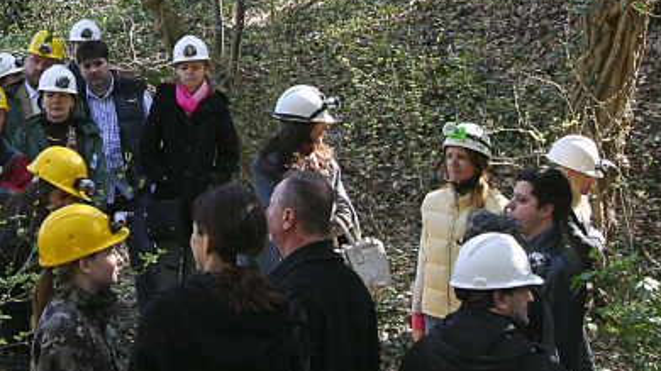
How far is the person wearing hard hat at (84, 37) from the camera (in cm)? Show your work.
Edge pixels: (77, 21), (77, 69)
Actual size ≈ 30.9 cm
Apparent size = 69 − 21 = 48 px
Focal length ≈ 1120 px
Distance = focal length × actual size ÷ apparent size = 1120 × 30.9 ÷ 48 = 721.0 cm
